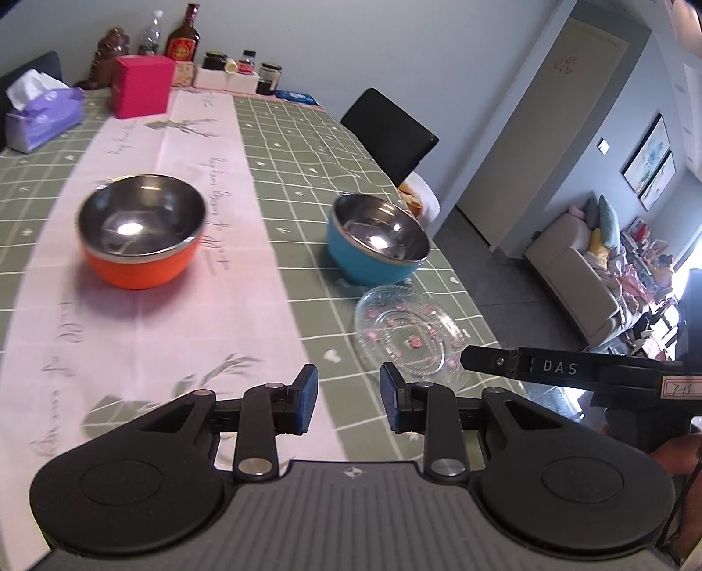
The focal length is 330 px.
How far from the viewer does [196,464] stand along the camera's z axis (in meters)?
0.056

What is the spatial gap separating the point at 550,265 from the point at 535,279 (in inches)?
11.09

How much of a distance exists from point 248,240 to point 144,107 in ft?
1.483

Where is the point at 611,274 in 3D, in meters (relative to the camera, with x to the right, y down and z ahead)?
(2.155, -0.154, 2.088)

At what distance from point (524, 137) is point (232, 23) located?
2.311 m

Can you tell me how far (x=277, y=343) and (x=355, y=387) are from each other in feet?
0.270

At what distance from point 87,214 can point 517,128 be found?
2824 millimetres

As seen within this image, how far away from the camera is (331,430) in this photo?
0.254 m

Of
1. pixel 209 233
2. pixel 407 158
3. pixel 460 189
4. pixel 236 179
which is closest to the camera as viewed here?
pixel 209 233

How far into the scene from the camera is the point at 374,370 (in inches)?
12.48

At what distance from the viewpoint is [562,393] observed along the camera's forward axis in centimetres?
164.2

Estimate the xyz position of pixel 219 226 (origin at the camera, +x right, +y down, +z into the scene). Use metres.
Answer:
(-0.162, -0.081, 0.370)

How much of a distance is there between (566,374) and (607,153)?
280.0cm

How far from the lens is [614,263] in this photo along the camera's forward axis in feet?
8.040

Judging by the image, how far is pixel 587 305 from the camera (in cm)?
198.1

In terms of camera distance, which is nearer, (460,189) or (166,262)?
(166,262)

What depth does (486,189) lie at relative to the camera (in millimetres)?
2526

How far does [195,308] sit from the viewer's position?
0.282m

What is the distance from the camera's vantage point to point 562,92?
5.813 feet

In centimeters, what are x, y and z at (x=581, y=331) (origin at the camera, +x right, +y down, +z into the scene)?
(174.8, 29.7, 203.6)

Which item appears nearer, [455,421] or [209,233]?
[455,421]

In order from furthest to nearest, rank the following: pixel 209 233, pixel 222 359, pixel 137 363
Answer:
pixel 209 233 → pixel 222 359 → pixel 137 363

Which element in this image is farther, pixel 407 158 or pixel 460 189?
pixel 460 189
